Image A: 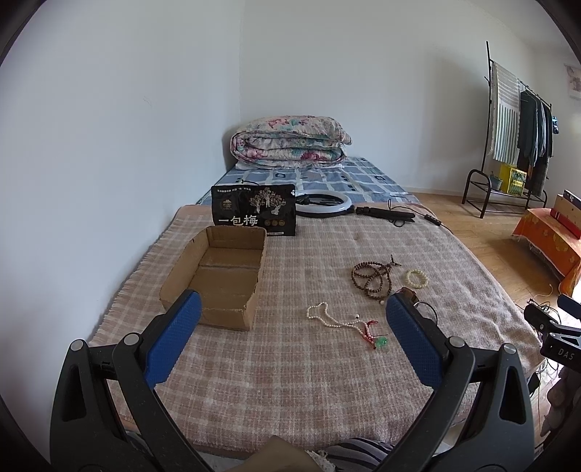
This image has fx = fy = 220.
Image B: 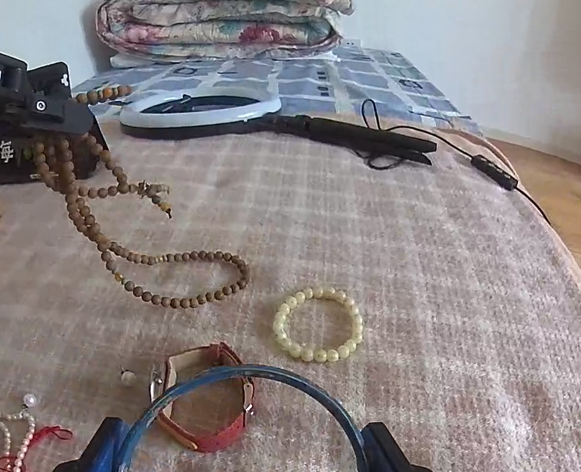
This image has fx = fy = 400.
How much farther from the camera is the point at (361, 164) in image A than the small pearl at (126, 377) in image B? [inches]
52.1 in
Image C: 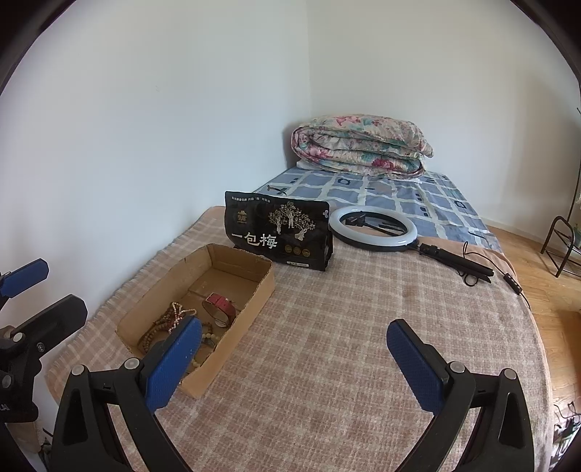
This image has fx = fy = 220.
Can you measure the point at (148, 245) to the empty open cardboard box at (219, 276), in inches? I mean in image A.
Roughly 11.3 in
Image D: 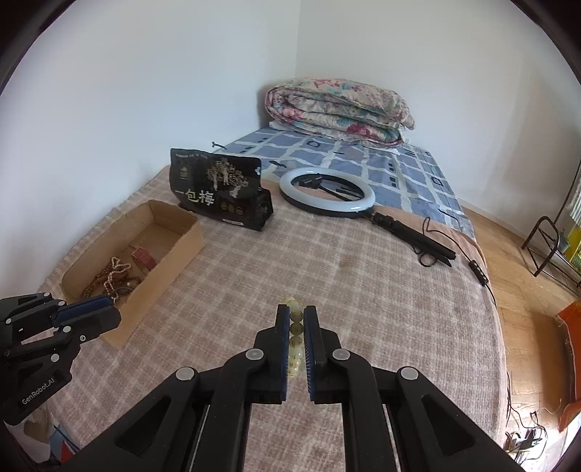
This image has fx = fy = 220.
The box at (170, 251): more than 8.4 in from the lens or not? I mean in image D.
Yes
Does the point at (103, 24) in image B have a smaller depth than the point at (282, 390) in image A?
No
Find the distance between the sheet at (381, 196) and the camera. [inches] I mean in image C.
Roughly 33.3 in
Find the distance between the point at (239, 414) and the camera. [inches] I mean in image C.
Roughly 8.9 in
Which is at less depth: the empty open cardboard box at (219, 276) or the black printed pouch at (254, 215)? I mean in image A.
The empty open cardboard box
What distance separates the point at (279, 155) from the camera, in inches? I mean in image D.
Roughly 30.7 in
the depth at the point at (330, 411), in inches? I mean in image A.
Roughly 8.9 in
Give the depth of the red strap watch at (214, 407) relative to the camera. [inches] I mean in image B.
Roughly 8.0 in
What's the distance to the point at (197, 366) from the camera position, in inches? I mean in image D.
Roughly 9.5 in
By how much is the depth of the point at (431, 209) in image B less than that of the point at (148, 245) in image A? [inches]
6.6 in
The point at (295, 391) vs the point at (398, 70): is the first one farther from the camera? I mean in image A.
No
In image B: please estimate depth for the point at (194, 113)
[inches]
Roughly 20.3 in
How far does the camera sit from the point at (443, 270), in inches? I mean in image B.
Roughly 12.2 in
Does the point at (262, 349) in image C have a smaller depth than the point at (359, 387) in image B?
No
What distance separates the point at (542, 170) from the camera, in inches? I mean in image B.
Roughly 57.8 in
